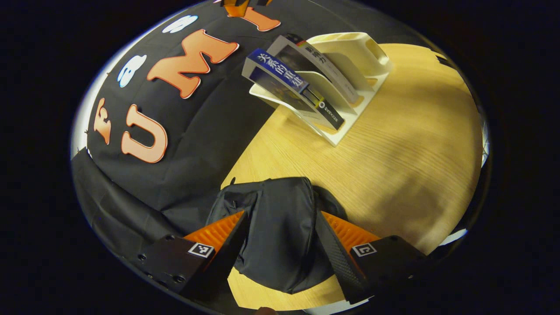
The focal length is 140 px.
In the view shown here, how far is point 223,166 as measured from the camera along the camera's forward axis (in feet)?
2.51

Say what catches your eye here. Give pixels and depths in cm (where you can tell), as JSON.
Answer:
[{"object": "black schoolbag", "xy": [275, 232]}, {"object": "wooden table", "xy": [394, 166], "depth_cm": 15.7}]

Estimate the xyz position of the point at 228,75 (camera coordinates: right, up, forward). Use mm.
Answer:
(-229, 444, 505)

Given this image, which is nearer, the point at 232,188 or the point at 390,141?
the point at 390,141

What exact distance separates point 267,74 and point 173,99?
1.795 ft

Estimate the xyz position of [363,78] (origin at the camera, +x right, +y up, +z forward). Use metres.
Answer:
(0.191, 0.206, 0.216)

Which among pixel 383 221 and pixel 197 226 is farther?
pixel 197 226

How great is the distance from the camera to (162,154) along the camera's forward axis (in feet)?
1.90

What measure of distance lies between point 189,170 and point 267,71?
0.74m

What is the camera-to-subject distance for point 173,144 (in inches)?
23.05

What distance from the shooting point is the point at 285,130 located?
1.554 ft

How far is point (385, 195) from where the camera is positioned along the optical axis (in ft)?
0.49

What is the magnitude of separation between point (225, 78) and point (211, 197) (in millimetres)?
815

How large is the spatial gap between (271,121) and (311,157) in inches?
16.04

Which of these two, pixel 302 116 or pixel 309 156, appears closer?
pixel 302 116

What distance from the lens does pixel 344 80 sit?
24.5cm

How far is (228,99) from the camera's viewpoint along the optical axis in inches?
22.71

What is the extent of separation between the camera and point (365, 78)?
213mm
